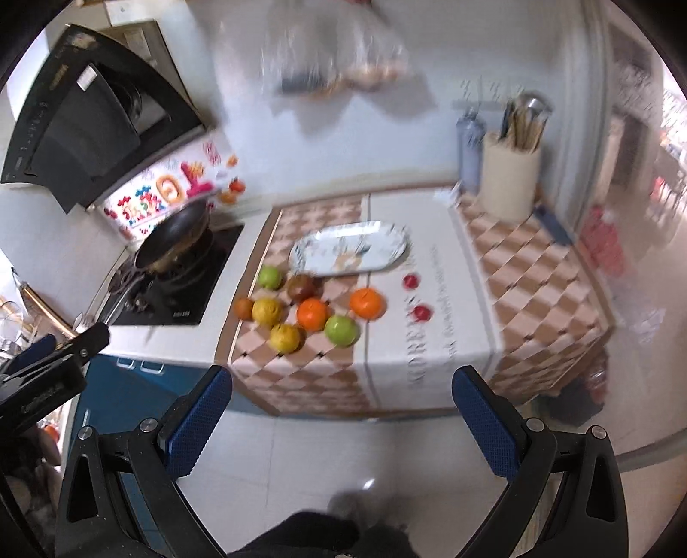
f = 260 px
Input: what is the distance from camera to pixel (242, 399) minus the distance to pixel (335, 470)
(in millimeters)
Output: -133 mm.
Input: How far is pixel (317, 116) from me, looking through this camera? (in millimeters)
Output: The depth is 620 mm.
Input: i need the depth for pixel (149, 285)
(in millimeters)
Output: Around 795 mm.
